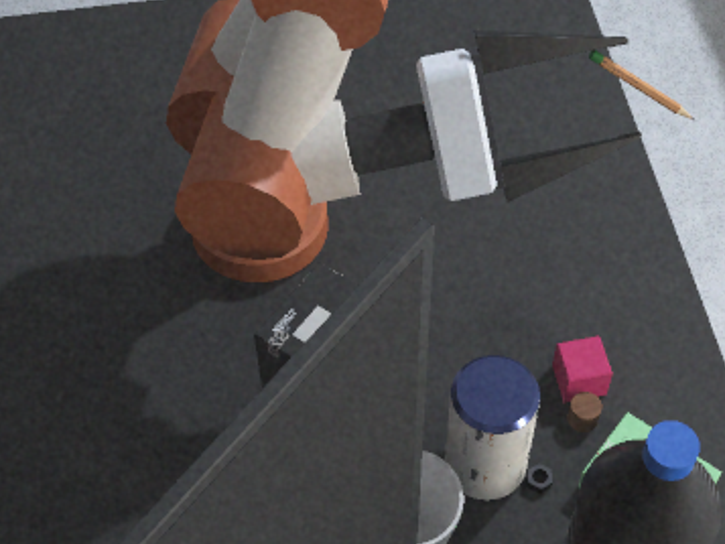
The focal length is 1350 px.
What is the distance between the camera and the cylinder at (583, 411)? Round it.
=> 1.09 m
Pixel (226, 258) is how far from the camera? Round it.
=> 1.17 m
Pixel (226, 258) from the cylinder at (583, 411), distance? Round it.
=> 0.33 m
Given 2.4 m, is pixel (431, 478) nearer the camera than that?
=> Yes
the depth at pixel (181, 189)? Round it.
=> 0.95 m
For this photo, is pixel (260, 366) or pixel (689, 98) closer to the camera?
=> Pixel (260, 366)
